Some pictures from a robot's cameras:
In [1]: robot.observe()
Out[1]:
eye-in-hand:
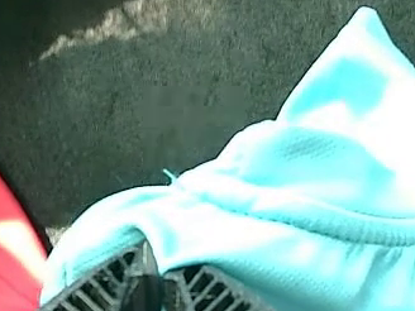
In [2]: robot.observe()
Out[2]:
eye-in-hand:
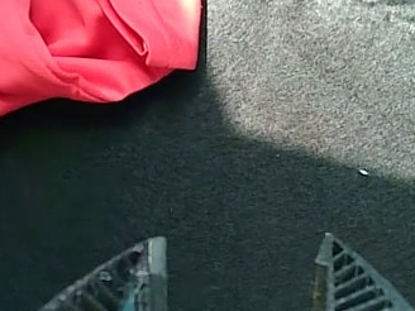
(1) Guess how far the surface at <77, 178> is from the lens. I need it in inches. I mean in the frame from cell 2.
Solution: 10.9
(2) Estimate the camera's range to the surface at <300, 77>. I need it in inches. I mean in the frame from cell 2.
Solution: 10.3
